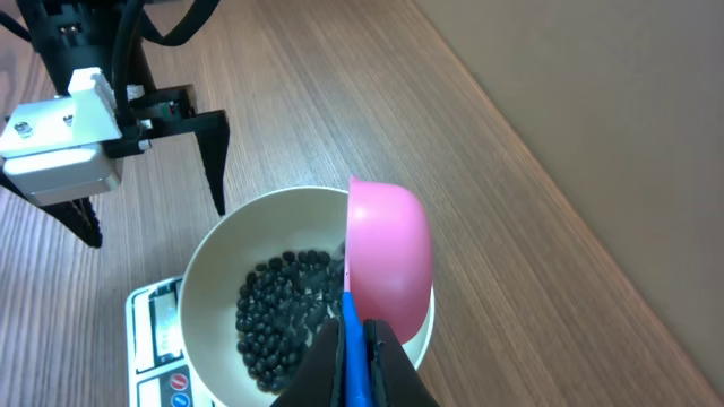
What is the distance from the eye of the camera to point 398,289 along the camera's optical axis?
126 millimetres

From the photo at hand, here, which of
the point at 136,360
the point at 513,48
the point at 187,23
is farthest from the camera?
the point at 513,48

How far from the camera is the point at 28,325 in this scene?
0.314m

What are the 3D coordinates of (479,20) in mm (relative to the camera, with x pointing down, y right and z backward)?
(-252, 167, -505)

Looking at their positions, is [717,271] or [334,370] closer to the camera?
[334,370]

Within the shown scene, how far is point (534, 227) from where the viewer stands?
1.328ft

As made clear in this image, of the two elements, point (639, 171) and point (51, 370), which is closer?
point (51, 370)

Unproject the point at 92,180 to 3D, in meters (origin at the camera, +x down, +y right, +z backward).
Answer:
(-0.012, -0.137, -0.188)

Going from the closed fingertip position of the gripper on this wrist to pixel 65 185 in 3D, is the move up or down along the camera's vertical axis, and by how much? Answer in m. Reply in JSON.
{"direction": "up", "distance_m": 0.043}

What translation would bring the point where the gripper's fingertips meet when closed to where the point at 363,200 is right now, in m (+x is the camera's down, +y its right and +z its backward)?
(-0.036, 0.002, -0.044)

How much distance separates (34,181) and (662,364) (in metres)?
0.492

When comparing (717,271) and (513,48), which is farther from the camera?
(513,48)

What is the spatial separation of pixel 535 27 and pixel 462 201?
219 mm

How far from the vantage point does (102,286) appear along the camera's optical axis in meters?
0.336

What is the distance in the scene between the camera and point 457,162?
0.448 m

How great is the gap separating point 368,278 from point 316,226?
19.3 cm

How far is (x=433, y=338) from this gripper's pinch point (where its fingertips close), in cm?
26.3

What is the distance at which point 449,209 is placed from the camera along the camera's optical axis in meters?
0.409

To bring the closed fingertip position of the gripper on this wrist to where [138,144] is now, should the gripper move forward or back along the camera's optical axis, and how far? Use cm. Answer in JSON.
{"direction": "forward", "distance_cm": 9.7}

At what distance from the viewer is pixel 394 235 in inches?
5.13

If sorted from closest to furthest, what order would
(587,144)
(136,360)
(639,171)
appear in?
(136,360), (639,171), (587,144)

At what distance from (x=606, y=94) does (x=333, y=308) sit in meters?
0.335

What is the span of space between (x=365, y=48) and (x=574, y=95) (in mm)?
302

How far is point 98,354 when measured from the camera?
30.6 cm

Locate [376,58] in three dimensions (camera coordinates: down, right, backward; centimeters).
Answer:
(-21.7, 2.7, -54.8)

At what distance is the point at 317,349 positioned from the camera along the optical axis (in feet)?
0.241

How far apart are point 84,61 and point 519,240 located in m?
0.401
